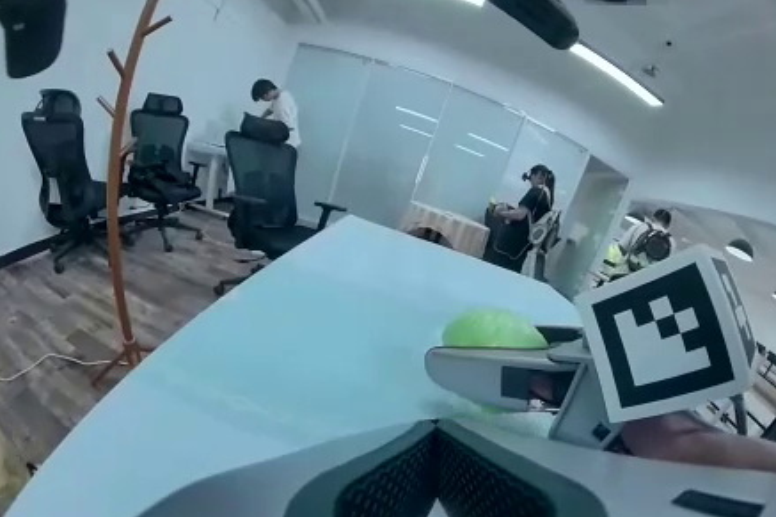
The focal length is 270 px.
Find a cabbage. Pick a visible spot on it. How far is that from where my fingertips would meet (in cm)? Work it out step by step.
Where the fingertips would meet: at (445, 416), depth ≈ 11.0 cm
Cabbage: at (496, 331), depth ≈ 20.5 cm
Forward = object depth − fingertip depth = 20.5 − 11.0 = 9.5 cm
Right of the fingertips ≈ 4.6 cm
Down from the fingertips ≈ -2.4 cm
Total distance = √(forward² + right² + down²) = √(9.5² + 4.6² + (-2.4)²) = 10.8 cm
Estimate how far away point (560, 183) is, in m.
3.47
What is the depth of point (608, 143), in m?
3.21
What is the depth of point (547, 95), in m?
2.94
